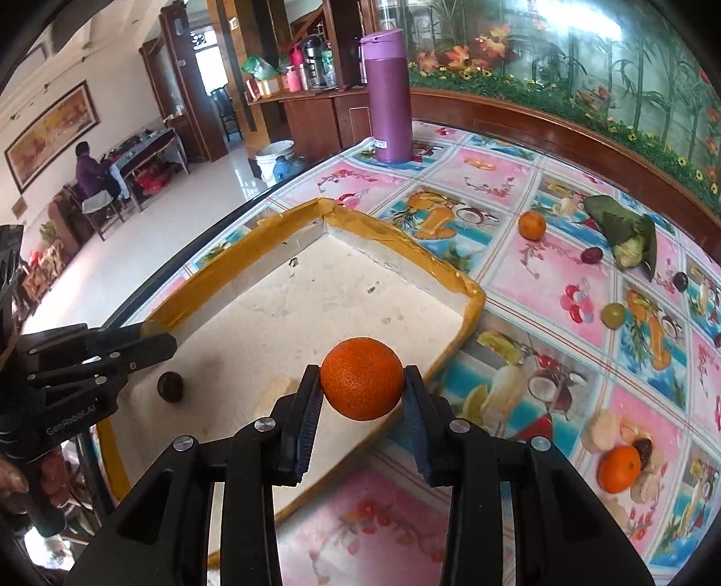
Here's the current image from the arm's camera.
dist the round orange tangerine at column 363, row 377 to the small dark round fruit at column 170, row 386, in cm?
17.8 cm.
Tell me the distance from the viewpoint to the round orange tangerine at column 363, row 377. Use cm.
9.7 cm.
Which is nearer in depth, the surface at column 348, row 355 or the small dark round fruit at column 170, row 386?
The surface at column 348, row 355.
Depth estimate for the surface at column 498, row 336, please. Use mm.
193 mm.
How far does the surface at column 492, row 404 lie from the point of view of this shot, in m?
0.163 m.
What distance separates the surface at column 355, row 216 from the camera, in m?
0.238 m.
